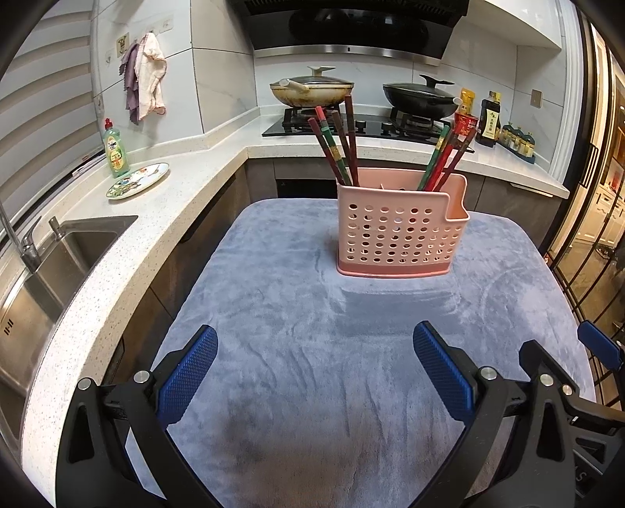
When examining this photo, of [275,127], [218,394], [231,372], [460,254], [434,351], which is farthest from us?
[275,127]

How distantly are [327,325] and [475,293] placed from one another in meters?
0.235

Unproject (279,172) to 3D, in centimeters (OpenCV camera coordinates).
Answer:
(-10.7, -25.4, 72.3)

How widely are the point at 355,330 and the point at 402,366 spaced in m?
0.075

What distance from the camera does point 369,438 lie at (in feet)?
0.604

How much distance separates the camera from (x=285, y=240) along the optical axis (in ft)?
1.385

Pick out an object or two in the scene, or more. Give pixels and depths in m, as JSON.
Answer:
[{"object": "pink perforated holder", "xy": [402, 231], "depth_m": 0.290}, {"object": "grey-blue cloth", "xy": [313, 352], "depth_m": 0.266}]

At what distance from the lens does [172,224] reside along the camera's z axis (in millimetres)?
364

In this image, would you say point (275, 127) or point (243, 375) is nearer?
point (243, 375)

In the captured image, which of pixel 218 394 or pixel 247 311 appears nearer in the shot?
pixel 218 394

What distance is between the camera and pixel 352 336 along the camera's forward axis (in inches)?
10.96

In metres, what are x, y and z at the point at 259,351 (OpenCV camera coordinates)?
(-0.065, 0.118, 0.268)

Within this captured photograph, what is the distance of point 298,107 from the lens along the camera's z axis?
0.779 meters

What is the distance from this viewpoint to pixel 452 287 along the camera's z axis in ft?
1.051

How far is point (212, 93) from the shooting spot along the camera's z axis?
0.630m

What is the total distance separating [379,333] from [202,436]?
244 mm

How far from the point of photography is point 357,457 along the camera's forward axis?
17.0cm

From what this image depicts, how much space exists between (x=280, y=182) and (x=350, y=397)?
666mm
